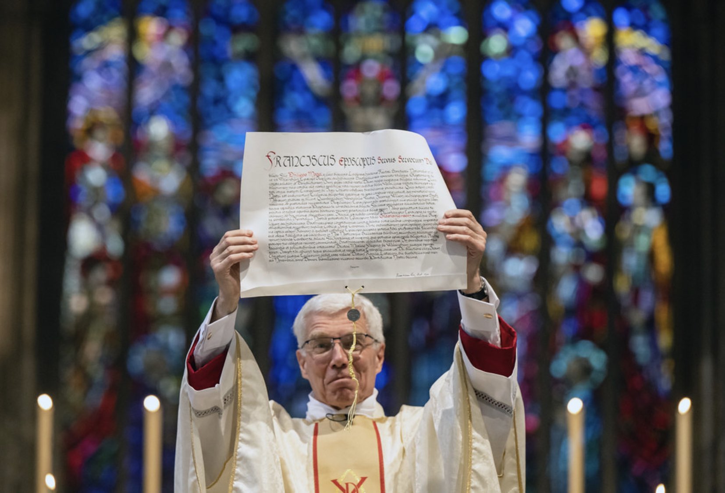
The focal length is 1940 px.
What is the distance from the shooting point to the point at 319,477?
702cm

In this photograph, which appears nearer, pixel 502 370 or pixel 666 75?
pixel 502 370

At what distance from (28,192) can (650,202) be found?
12.8ft

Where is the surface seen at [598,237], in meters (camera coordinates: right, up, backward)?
(1.49, 0.06, -12.27)

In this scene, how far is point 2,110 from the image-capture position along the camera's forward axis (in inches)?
464

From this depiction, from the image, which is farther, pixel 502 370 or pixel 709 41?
pixel 709 41

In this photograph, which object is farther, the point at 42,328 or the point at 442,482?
the point at 42,328

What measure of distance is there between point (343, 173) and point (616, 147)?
6.42m

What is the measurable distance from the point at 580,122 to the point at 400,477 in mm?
5947

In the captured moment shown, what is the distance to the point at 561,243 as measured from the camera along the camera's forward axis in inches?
482

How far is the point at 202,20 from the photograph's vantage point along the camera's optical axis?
12758mm

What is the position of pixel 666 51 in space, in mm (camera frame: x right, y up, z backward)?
(1986, 1274, -12727)

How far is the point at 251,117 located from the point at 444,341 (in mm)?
1921

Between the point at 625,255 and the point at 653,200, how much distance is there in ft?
1.40

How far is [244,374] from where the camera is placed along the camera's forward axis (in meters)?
6.76

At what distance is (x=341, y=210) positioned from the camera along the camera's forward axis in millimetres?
6266

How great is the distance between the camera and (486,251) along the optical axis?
39.2 feet

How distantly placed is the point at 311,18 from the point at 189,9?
80 centimetres

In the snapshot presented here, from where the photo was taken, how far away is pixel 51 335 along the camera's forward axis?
38.7 ft

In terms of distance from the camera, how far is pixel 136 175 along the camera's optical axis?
12.3 meters

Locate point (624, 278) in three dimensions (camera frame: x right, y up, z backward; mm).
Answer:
(1644, -204, -12211)
